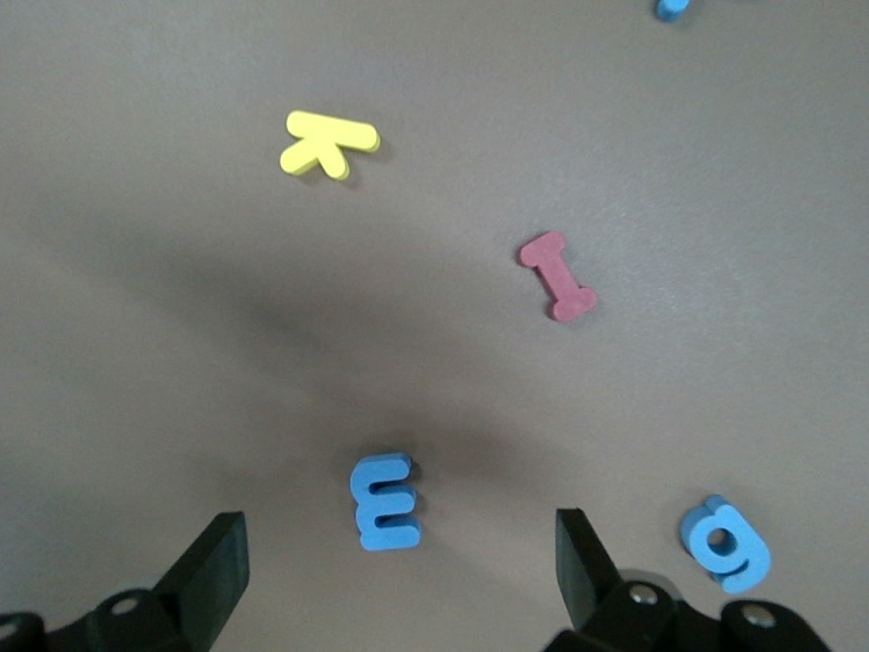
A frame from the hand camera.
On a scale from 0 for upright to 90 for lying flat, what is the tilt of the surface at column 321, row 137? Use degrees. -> 87 degrees
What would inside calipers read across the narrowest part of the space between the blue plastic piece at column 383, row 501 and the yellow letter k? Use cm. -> 10.3 centimeters
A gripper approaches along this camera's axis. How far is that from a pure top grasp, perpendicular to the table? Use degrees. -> 8 degrees
